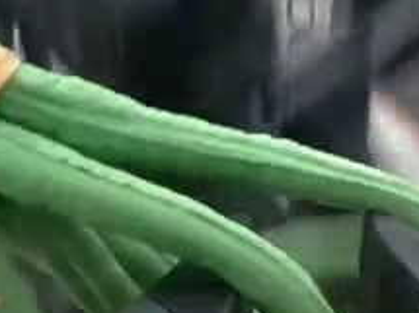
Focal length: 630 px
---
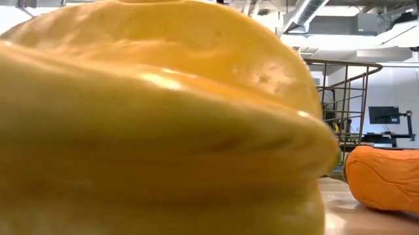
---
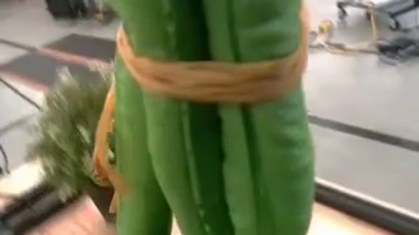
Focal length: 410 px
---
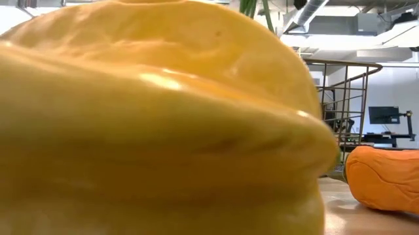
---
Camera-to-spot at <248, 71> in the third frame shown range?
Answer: 5.8 cm
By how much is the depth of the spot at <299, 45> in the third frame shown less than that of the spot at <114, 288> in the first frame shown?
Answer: 4.2 cm
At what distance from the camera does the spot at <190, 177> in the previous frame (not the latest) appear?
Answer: 6.2 cm
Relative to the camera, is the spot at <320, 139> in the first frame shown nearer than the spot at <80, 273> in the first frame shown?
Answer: nope
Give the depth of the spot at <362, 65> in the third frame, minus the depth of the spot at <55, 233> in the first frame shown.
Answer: 273.8 cm
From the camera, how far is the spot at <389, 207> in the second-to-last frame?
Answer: 51.4 cm
